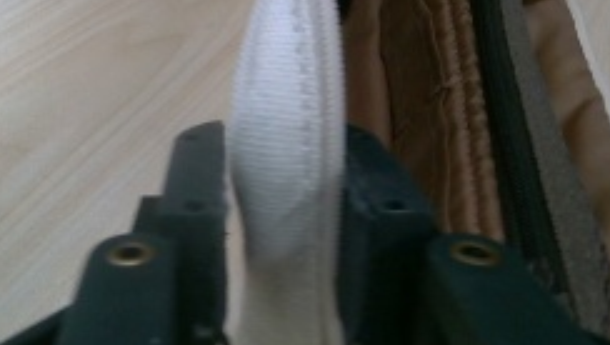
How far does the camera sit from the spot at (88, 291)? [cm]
6.2cm.
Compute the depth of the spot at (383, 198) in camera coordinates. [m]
It's 0.082m away.
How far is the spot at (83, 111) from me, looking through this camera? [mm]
Estimated at 192mm.
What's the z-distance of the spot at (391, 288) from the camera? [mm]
Roughly 81mm.
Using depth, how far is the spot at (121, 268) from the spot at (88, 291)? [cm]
About 0.5cm, straight-line.
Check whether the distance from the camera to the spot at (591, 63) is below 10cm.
No.
